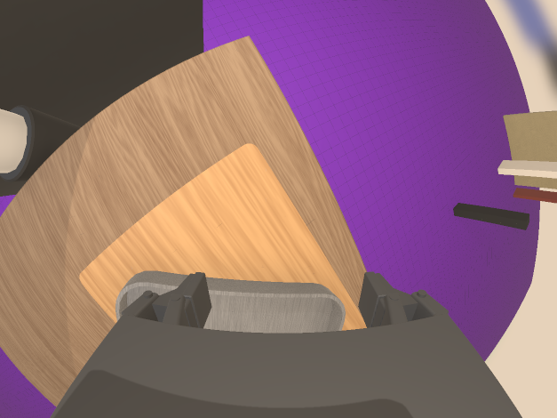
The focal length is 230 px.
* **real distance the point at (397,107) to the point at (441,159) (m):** 0.46
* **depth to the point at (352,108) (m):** 0.95
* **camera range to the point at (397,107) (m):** 1.01
